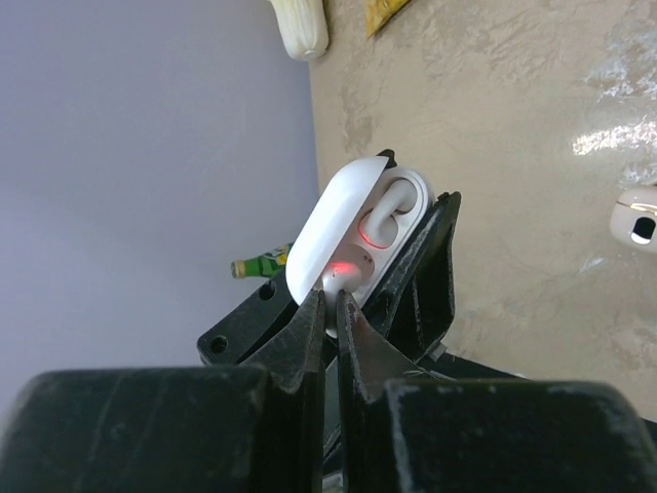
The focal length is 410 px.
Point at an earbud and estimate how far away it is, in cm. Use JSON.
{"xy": [380, 228], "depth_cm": 14.7}
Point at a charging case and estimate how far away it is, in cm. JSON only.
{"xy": [332, 238], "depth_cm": 14.4}
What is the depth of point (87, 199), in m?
0.604
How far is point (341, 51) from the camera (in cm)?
62.7
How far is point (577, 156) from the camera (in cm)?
33.1
